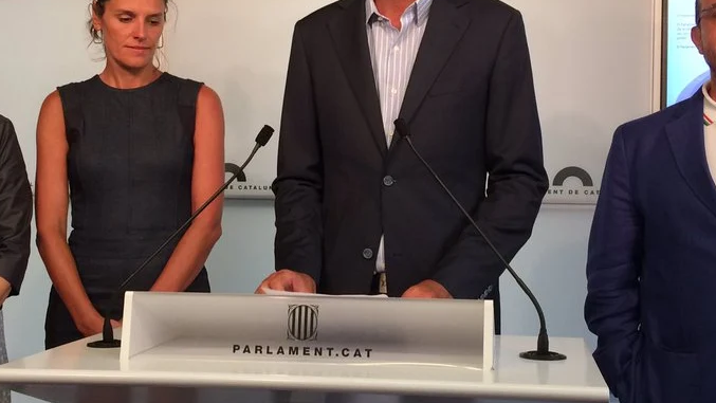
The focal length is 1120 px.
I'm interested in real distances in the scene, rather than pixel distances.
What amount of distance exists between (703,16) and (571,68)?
129 centimetres

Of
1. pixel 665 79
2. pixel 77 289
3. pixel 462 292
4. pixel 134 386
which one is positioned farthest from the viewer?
pixel 665 79

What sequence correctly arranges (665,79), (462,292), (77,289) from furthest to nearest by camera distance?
(665,79)
(77,289)
(462,292)

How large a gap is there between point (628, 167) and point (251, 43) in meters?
1.77

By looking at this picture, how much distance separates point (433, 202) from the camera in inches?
89.0

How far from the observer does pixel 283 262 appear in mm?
2298

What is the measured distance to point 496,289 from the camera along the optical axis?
2.45m

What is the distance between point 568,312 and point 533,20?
98 cm

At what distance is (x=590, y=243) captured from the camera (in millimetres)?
2520

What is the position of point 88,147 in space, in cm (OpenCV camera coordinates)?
(-68, -14, 281)

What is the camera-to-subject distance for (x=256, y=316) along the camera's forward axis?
167 cm

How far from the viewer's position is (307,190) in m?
2.38

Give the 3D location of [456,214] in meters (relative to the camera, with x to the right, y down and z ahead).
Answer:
(0.20, 0.03, 2.26)

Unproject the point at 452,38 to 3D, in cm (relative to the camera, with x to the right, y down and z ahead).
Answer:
(19, -34, 232)

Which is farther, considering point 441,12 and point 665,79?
point 665,79

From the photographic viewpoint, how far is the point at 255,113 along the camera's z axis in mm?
3840

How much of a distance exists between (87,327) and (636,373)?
1.28 m

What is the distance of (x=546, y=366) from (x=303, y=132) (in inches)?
36.9

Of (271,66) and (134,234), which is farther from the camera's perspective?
(271,66)

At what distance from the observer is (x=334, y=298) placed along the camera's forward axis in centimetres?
165

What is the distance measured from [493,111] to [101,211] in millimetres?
1061

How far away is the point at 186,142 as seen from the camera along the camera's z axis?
9.37ft

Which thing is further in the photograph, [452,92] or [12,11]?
[12,11]
